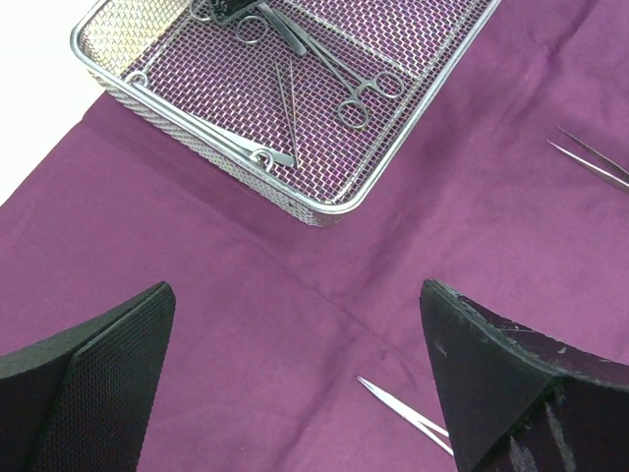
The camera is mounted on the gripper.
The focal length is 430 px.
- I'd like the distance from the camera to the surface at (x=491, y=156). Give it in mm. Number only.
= 371
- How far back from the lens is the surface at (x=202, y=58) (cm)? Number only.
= 37.8
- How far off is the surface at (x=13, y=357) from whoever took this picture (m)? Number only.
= 0.081
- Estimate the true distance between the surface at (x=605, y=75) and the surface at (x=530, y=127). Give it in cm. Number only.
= 9.5
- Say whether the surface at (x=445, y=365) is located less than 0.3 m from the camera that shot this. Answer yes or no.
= yes
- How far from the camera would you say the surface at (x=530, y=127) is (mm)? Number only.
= 381
